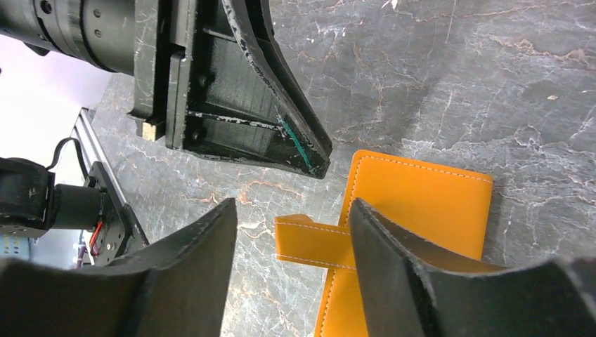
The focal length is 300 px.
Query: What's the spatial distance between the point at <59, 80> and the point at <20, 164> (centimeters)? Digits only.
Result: 31.6
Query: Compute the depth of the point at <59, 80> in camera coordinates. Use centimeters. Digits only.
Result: 59.9
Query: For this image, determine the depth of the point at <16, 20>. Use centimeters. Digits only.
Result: 15.2
